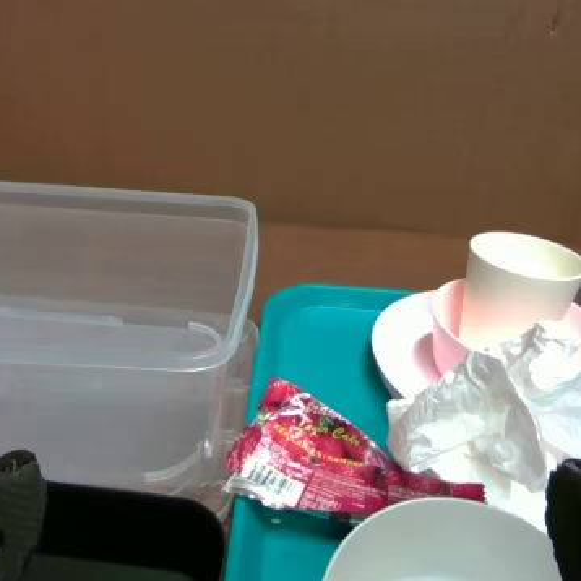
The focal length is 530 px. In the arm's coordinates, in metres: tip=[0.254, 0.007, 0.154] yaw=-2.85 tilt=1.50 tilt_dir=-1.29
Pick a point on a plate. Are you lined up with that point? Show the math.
Plate: pixel (403, 330)
Spot straight below the gripper: below the image
Offset right in the image ~ 0.094 m
Offset up in the image ~ 0.276 m
Image right, in the arm's axes = (cos(yaw), sin(yaw)) = (cos(-2.85), sin(-2.85)) = (-0.958, -0.287)
Image up, in the arm's axes = (-sin(yaw), cos(yaw)) = (0.287, -0.958)
Move = offset right * image right + offset up * image up = 0.094 * (-0.958, -0.287) + 0.276 * (0.287, -0.958) = (-0.011, -0.291) m
Goal = tip + move = (0.254, 0.007) + (-0.011, -0.291) = (0.243, -0.284) m
Distance to move = sqrt((-0.011)**2 + (-0.291)**2) = 0.291 m
Lined up (within 0.02 m)? 0.291 >= 0.02, so no
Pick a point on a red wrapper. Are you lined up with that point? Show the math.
Red wrapper: pixel (309, 464)
Spot straight below the gripper: below the image
Offset right in the image ~ 0.019 m
Offset up in the image ~ 0.132 m
Image right, in the arm's axes = (cos(yaw), sin(yaw)) = (cos(-2.85), sin(-2.85)) = (-0.958, -0.287)
Image up, in the arm's axes = (-sin(yaw), cos(yaw)) = (0.287, -0.958)
Move = offset right * image right + offset up * image up = 0.019 * (-0.958, -0.287) + 0.132 * (0.287, -0.958) = (0.020, -0.132) m
Goal = tip + move = (0.254, 0.007) + (0.020, -0.132) = (0.274, -0.125) m
Distance to move = sqrt(0.020**2 + (-0.132)**2) = 0.134 m
Lined up (within 0.02 m)? 0.134 >= 0.02, so no
